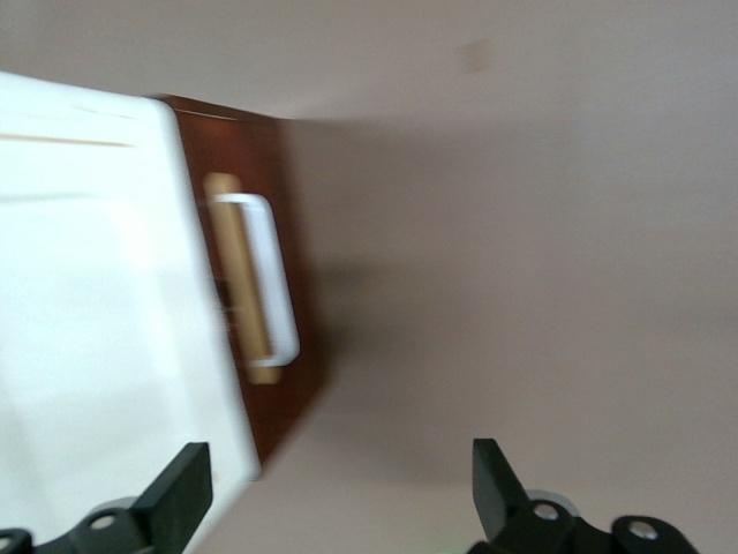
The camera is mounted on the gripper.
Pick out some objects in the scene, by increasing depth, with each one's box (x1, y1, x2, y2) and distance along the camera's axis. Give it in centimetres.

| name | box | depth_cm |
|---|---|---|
| white cabinet | [0, 74, 258, 542] | 29.3 |
| white plastic handle | [214, 193, 300, 367] | 44.5 |
| dark brown wooden board | [159, 96, 326, 466] | 44.9 |

